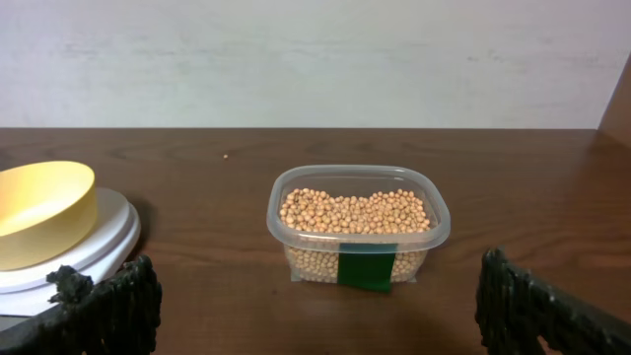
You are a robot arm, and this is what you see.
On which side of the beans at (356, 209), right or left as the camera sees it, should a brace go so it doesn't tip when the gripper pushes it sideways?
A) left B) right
B
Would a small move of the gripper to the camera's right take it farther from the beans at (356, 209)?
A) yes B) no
B
